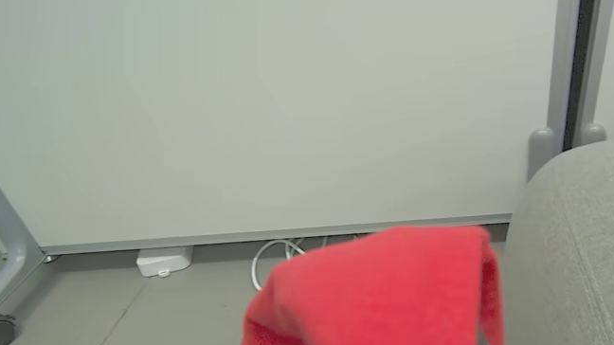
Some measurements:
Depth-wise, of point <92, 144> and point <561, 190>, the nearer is point <561, 190>.
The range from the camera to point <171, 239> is 0.923 m.
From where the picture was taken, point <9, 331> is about 0.880 m away.
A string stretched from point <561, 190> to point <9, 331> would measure 0.920 m.
